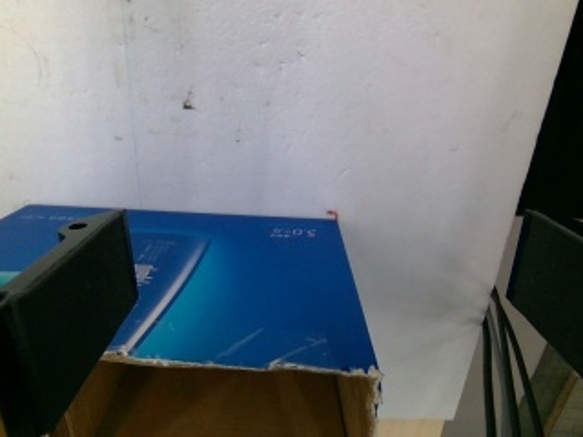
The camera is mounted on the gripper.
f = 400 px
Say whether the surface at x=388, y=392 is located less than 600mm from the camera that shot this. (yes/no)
yes

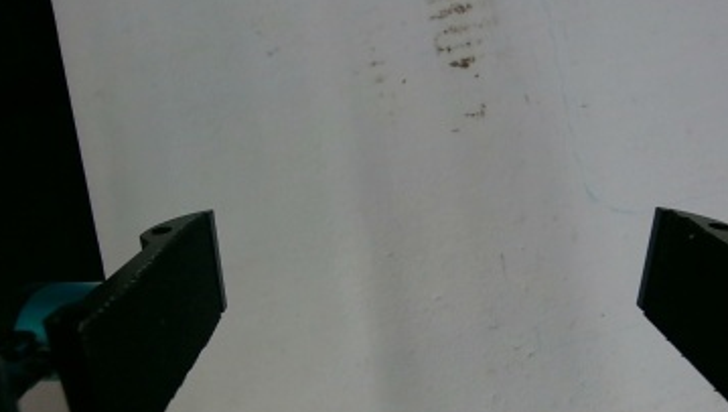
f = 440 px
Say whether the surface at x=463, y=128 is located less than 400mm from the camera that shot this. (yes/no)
yes

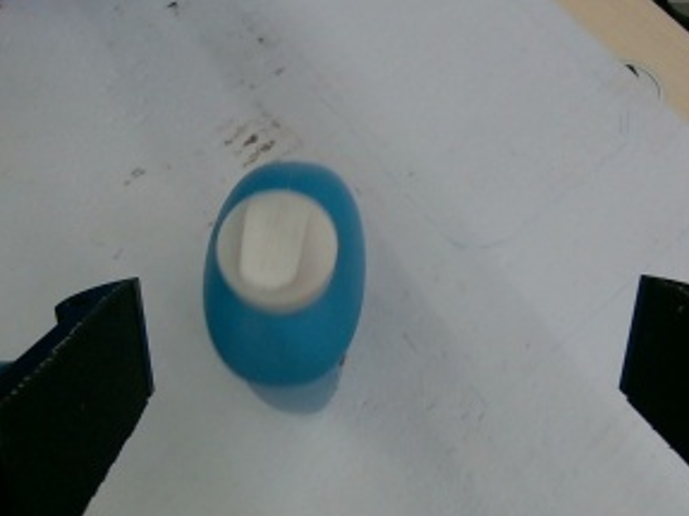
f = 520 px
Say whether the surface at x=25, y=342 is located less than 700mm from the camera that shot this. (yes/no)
yes

